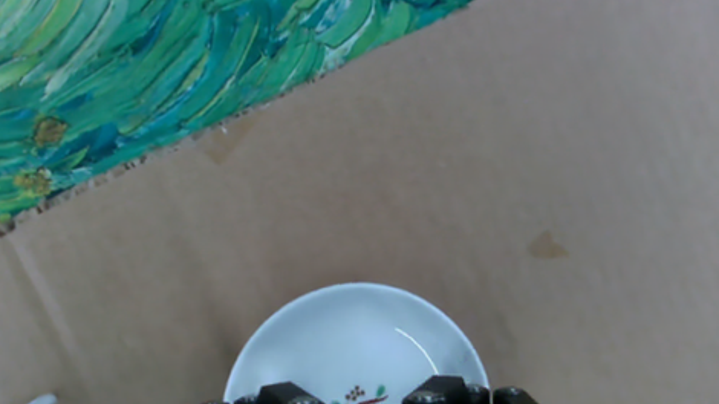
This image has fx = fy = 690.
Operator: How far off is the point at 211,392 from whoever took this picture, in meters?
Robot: about 0.277 m
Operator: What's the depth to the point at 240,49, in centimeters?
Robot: about 28.0 cm
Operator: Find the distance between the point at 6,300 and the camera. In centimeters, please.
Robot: about 27.0 cm
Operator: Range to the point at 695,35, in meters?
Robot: about 0.298 m
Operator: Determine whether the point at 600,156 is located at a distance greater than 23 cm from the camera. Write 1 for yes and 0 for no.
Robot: 1
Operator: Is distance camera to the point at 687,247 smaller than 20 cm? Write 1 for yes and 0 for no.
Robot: 0
